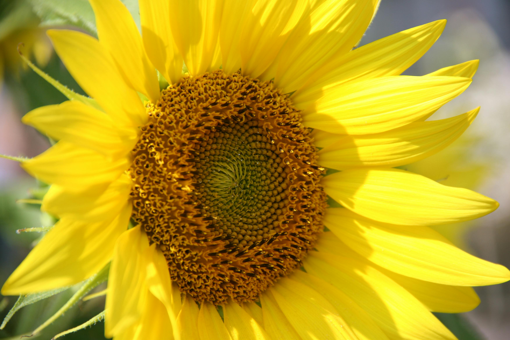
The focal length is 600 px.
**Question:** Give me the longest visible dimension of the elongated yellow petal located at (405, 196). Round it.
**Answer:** About 8 centimetres

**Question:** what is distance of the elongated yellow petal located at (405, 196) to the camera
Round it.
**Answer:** About 26 centimetres

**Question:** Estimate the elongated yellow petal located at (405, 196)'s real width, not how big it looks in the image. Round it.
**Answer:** About 2 centimetres

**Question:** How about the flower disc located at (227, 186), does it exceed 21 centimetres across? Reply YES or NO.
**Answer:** NO

